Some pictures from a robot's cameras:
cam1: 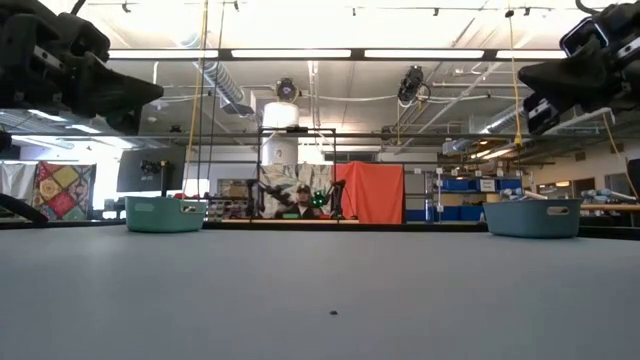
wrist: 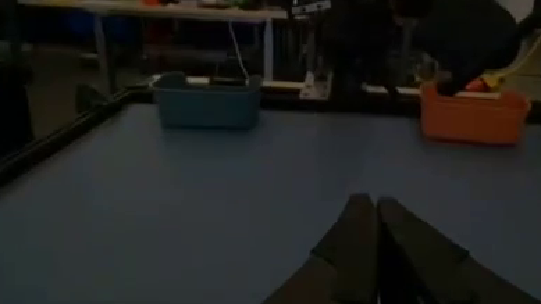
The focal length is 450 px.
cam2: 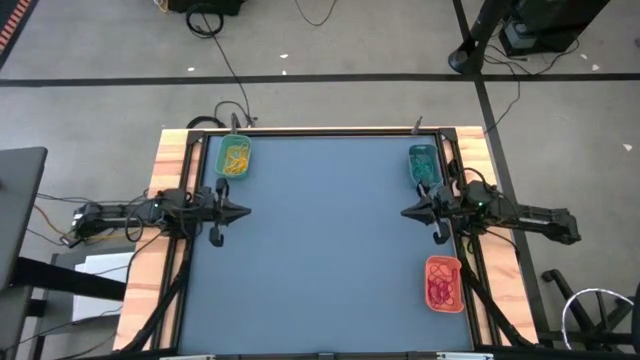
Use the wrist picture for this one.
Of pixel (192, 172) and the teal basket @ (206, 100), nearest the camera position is pixel (192, 172).
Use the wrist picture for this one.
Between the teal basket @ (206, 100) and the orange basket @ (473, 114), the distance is 37 cm.
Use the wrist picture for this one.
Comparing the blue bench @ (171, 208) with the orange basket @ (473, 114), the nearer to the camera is the blue bench.
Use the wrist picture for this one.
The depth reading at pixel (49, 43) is 414 cm.
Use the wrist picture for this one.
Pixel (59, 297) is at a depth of 36 cm.
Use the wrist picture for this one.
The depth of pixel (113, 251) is 41 cm.
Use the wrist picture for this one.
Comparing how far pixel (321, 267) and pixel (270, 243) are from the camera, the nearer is pixel (321, 267).
